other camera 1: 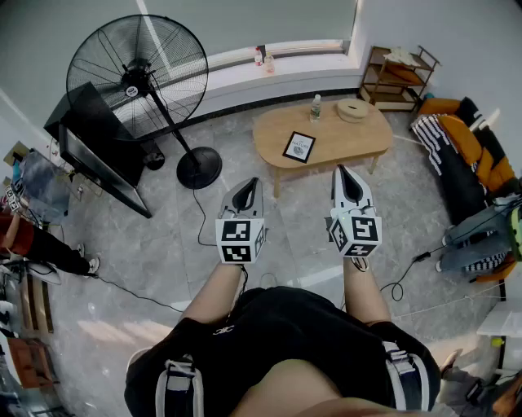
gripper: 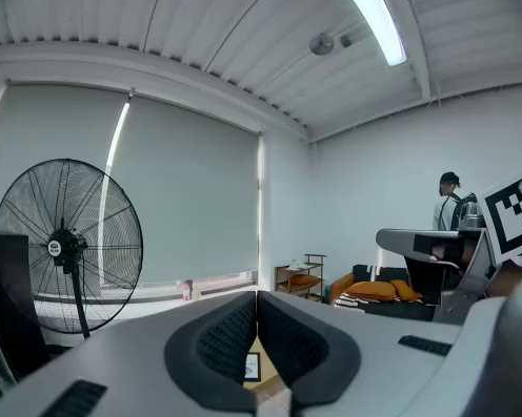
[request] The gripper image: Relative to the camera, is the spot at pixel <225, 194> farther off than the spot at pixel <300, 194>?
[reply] No
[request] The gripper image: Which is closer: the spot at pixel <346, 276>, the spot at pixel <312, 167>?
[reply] The spot at pixel <346, 276>, I think.
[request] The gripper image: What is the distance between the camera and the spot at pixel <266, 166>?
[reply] The spot at pixel <266, 166> sits about 2.47m away.
